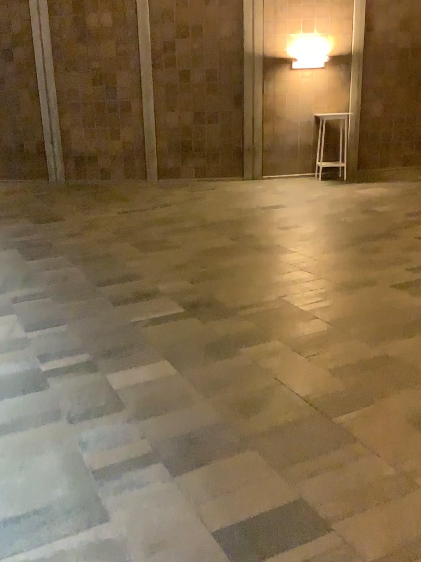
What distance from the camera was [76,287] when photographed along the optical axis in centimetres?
481

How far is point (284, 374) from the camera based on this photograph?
128 inches

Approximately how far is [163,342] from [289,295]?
4.18 feet

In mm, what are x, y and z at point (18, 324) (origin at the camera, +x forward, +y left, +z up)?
(4065, 1408, -321)

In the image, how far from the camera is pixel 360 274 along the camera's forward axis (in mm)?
4996

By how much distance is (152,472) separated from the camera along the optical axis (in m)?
2.42

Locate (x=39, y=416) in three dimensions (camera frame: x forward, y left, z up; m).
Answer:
(2.85, 0.87, -0.70)

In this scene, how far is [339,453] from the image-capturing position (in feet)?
8.27

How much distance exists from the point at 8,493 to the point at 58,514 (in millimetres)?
267

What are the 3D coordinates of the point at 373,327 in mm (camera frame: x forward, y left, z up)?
(3891, -1124, -319)

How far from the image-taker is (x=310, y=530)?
2089 mm

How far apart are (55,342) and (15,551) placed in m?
1.85

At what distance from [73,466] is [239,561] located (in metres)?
0.87

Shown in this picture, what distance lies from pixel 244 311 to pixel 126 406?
1.51m

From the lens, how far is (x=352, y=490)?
2292 millimetres

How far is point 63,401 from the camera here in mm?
3006

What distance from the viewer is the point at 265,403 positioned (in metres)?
2.95

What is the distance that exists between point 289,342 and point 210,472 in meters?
1.42
